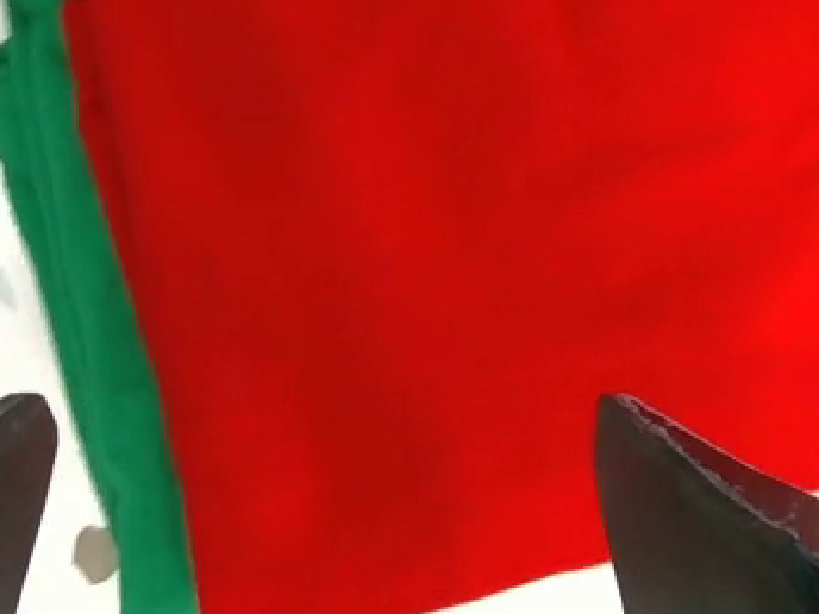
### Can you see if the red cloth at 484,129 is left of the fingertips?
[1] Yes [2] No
2

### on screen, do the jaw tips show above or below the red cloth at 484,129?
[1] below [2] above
1

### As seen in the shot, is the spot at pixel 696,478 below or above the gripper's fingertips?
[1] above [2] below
2

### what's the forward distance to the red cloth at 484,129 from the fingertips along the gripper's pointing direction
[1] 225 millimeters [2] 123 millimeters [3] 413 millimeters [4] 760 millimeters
2

